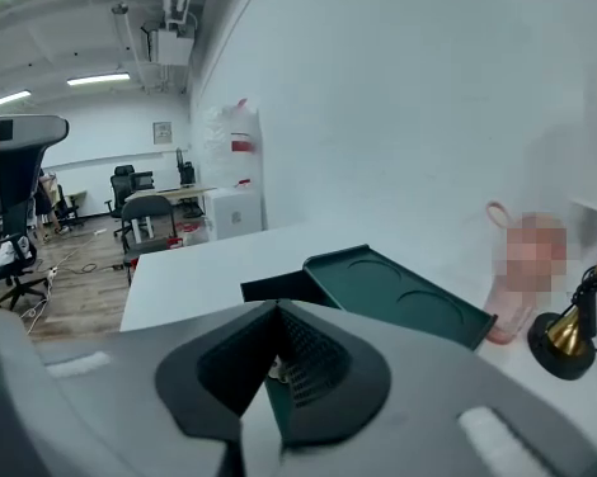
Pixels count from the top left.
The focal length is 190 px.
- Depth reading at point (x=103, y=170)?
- 10.8 ft.
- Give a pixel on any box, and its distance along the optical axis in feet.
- (x=282, y=288), 1.1 ft
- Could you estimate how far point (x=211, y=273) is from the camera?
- 1.4 ft.
